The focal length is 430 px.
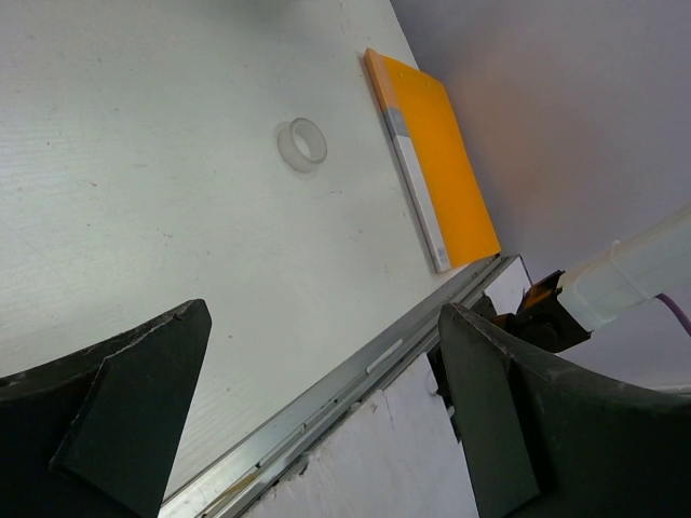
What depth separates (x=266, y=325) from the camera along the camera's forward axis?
344mm

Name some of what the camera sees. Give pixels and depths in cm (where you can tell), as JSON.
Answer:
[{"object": "orange folder", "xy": [437, 162], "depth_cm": 63.2}, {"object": "small tape ring", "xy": [300, 144]}]

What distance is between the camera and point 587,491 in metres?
0.064

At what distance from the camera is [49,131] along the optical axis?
0.265 m

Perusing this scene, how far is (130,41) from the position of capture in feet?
1.063

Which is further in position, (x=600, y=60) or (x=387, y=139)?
(x=600, y=60)

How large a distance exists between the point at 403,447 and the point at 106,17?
0.449 metres

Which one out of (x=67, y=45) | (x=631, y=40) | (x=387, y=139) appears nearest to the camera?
(x=67, y=45)

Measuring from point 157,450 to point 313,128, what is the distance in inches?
14.73

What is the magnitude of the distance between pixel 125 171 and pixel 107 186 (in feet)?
0.060

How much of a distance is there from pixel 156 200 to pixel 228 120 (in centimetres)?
11.3

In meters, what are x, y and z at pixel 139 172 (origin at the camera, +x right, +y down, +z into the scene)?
(-0.141, -0.065, 0.301)

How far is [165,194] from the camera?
0.311 meters

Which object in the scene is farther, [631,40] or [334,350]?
[631,40]

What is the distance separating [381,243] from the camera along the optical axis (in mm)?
488

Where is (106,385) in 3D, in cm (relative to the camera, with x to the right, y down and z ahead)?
(-4.8, 2.6, 8.7)

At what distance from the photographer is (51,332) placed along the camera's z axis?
23.7 centimetres

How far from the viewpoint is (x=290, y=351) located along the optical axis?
35.4cm
